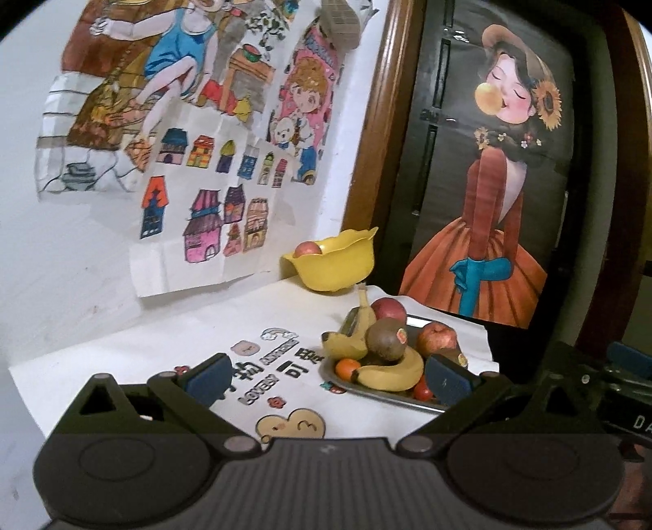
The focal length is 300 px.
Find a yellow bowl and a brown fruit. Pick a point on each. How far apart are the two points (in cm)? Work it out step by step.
Yellow bowl: pixel (345, 262), depth ≈ 61.7 cm
Brown fruit: pixel (386, 335), depth ≈ 39.4 cm
Offset across the image ≈ 12.0 cm
Depth offset = 61.7 - 39.4 = 22.3 cm
Straight-line distance = √(offset across the image² + depth offset²) = √(12.0² + 22.3²) = 25.3 cm
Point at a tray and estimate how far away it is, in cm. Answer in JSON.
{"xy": [331, 376], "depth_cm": 34.5}
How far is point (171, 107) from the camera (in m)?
0.29
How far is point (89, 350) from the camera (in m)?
0.26
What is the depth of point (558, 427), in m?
0.05
